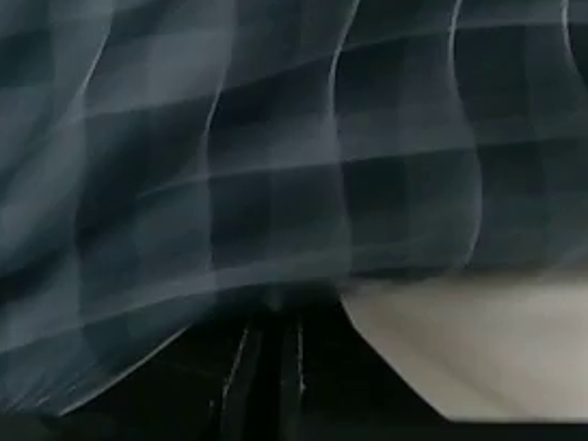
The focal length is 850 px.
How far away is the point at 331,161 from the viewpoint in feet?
0.55

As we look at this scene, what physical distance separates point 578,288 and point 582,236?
1.1 cm

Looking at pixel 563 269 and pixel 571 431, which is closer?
pixel 571 431

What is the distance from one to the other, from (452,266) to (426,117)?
3.0cm

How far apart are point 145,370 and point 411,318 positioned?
0.277 feet

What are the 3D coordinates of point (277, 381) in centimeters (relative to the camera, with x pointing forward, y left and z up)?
(9.1, 0.2, -1.7)

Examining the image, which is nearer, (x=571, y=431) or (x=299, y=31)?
(x=571, y=431)

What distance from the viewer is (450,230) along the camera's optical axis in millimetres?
164

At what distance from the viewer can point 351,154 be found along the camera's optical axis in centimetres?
16.6

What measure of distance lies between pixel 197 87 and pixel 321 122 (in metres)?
0.03

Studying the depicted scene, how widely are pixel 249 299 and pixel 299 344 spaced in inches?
0.84

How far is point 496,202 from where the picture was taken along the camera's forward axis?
16.4 centimetres

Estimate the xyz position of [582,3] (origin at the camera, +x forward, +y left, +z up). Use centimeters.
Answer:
(16.2, -5.7, 4.3)

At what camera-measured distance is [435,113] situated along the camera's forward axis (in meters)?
0.17

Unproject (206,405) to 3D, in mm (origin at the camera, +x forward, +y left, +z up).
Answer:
(82, 8, -17)

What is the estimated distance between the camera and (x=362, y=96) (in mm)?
167

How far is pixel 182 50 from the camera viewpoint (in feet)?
0.56

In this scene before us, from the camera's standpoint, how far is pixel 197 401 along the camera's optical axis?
0.08 meters

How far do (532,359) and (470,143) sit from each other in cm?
4.5

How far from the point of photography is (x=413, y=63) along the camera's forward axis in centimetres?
16.6
